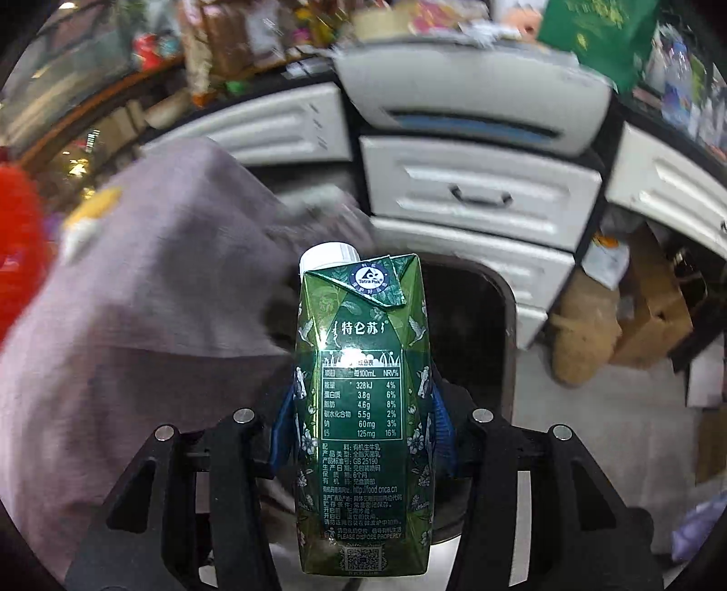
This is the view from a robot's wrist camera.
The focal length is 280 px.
Out of the surface at <409, 183> and the surface at <178, 164>, the one further from the camera is the surface at <409, 183>.
Out of the surface at <407, 154> and the surface at <307, 343>, closest to the camera is the surface at <307, 343>.
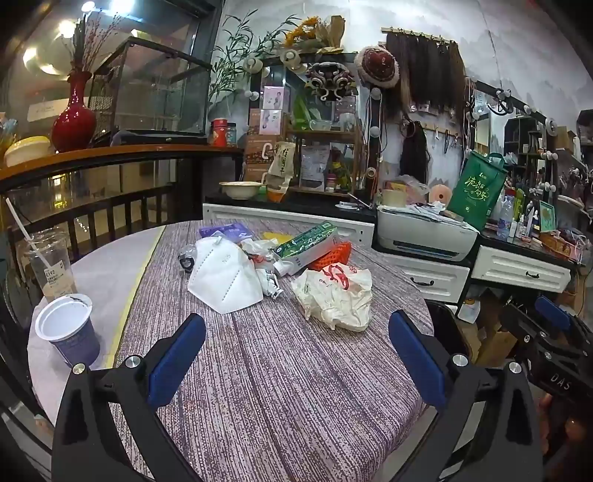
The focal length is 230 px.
Out of the surface at <232, 171> and the surface at <440, 104>, the one further from the camera is the surface at <232, 171>.
Out of the surface at <168, 146> and the surface at <282, 421>, closest to the camera is the surface at <282, 421>.
